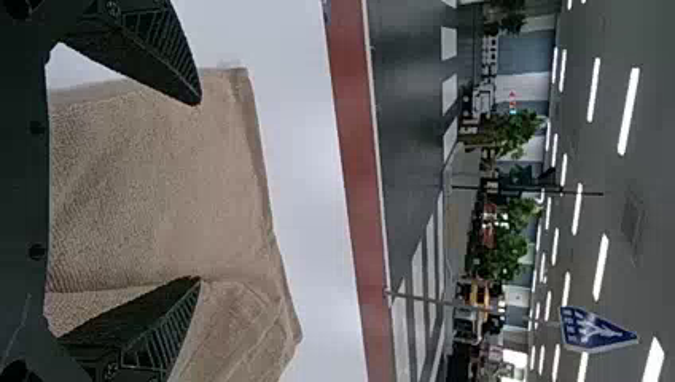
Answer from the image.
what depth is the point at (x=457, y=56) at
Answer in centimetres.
754 cm
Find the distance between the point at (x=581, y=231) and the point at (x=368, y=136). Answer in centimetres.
643 cm
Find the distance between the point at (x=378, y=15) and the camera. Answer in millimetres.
3083 mm
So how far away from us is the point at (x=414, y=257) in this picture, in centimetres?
467 cm
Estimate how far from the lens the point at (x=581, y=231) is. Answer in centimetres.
707 cm
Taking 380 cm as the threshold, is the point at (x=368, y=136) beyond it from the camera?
Nope
